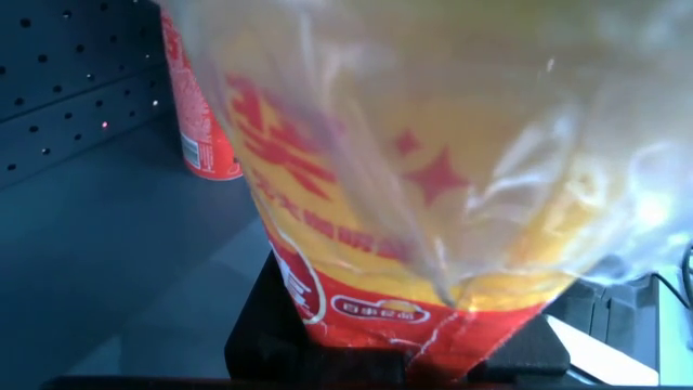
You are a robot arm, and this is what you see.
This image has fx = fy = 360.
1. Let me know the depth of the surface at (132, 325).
About 24.1cm.
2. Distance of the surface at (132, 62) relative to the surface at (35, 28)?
About 7.0cm.
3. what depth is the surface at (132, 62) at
About 29.6cm.
